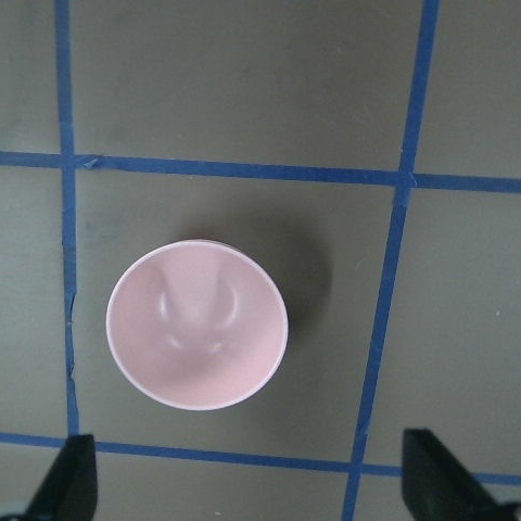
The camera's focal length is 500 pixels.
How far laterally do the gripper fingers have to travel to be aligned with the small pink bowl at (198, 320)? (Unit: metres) left: 0.022
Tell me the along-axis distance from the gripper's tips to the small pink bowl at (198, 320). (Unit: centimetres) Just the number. 21.7
